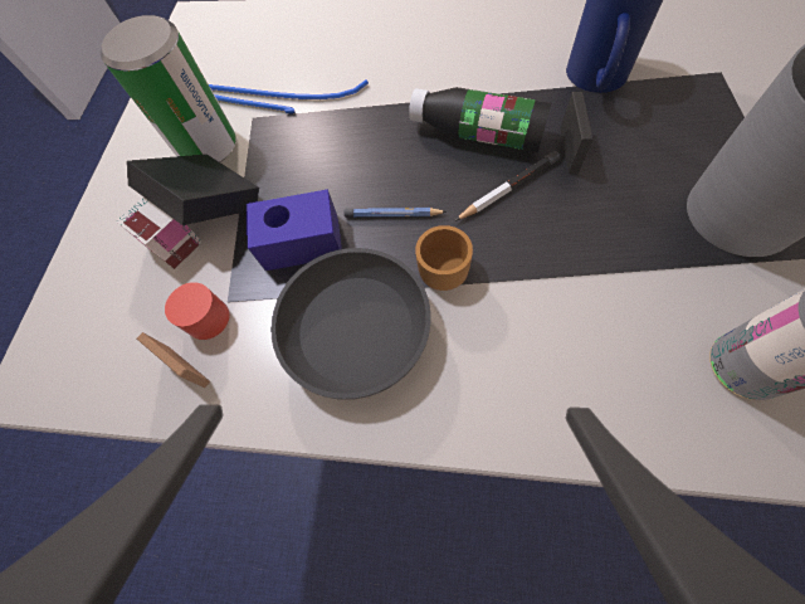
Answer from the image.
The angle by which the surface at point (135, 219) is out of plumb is 90°.
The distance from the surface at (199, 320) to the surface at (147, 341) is 4 centimeters.
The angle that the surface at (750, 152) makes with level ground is 88°.
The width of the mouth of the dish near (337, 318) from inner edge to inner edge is 12 centimeters.
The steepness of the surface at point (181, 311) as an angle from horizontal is 0°.
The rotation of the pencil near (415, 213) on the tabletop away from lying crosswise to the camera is 2°.
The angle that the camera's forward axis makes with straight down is 25°.
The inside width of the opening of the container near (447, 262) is 4 centimeters.
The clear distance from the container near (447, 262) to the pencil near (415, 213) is 3 centimeters.
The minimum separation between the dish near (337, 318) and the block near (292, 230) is 1 centimeter.
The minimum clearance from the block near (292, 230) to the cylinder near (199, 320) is 5 centimeters.
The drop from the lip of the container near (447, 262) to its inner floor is 3 centimeters.
